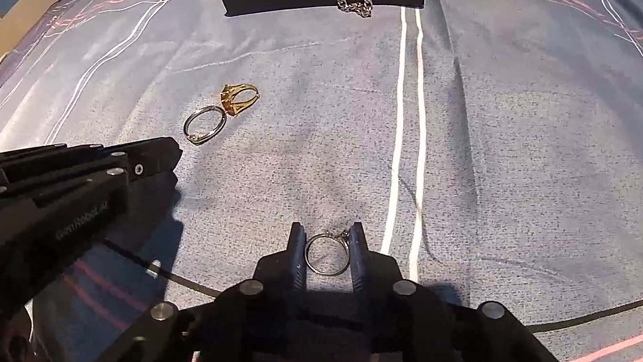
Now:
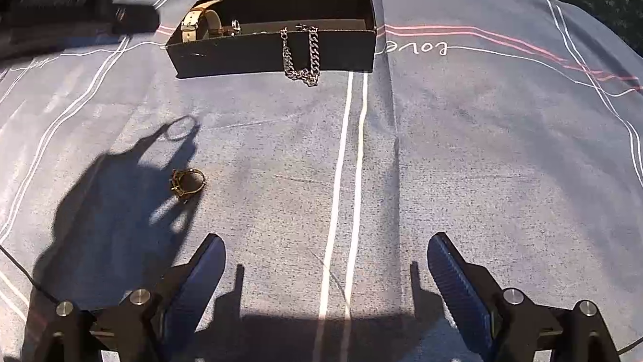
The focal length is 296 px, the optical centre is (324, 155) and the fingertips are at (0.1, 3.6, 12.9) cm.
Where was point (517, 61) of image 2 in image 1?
[561, 6]
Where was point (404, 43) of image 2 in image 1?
out of view
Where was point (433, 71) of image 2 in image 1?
[482, 8]
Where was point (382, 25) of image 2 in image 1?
out of view
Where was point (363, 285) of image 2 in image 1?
[434, 190]
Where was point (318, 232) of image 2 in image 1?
[384, 137]
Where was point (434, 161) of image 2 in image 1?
[495, 75]
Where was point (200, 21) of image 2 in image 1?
out of view
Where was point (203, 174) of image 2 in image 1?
[259, 87]
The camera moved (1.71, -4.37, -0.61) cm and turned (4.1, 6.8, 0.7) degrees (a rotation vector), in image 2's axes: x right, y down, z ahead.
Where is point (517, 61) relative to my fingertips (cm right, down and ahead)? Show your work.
Match in image 1: (561, 6)
Lens distortion: too large to triangulate
Estimated depth ≈ 24.7 cm
Right of the camera ≈ 19.9 cm
Down from the camera ≈ -9.7 cm
Offset = (right, down, depth) - fingertips = (19.9, -9.7, 24.7) - (0.1, 3.6, 12.9) = (19.8, -13.3, 11.8) cm
If I closed now, would that point be between the fingertips? no
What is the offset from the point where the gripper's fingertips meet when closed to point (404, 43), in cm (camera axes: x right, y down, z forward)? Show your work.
Match in image 1: out of view, so can't triangulate
Estimated depth ≈ 27.2 cm
Right of the camera ≈ 8.0 cm
Down from the camera ≈ -11.1 cm
Offset = (right, down, depth) - fingertips = (8.0, -11.1, 27.2) - (0.1, 3.6, 12.9) = (7.9, -14.7, 14.3) cm
If I closed now, would that point be between the fingertips? no
